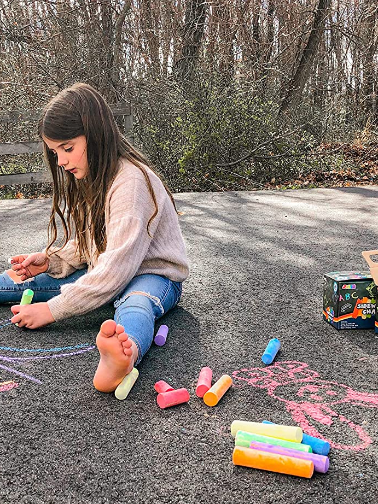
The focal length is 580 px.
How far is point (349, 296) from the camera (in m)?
2.730
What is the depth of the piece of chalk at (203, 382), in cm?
208.7
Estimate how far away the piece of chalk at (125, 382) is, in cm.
206.4
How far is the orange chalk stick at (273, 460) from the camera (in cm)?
157.4
